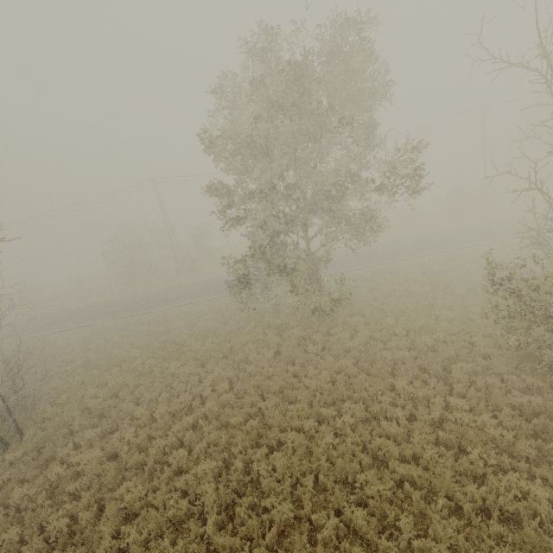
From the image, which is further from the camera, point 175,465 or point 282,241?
point 282,241

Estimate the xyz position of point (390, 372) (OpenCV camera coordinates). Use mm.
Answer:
(4331, 3645, 10461)

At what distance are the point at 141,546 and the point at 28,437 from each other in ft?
26.4

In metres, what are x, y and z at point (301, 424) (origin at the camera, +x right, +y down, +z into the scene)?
(0.83, 4.81, 8.97)

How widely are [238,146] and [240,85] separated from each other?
3996 millimetres

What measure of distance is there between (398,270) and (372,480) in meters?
16.6

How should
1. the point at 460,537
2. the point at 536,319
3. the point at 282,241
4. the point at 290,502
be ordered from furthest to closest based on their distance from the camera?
the point at 282,241, the point at 536,319, the point at 290,502, the point at 460,537

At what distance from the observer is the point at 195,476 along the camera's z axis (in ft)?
25.8

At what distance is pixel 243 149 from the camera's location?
43.4 ft

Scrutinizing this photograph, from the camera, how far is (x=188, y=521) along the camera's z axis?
683cm

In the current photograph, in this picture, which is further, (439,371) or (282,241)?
(282,241)

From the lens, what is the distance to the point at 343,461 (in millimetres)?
7074

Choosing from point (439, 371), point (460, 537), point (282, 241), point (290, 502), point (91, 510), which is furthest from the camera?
point (282, 241)

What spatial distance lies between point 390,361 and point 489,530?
214 inches

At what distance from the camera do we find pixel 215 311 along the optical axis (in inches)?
798

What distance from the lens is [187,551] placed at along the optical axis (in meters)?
6.25

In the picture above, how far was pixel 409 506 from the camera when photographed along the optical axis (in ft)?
20.7

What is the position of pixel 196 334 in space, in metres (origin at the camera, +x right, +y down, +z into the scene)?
(-5.03, 3.67, 17.41)

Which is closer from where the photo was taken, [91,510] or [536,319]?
[91,510]

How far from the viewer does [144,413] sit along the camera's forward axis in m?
11.1

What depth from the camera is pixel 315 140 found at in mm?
10852
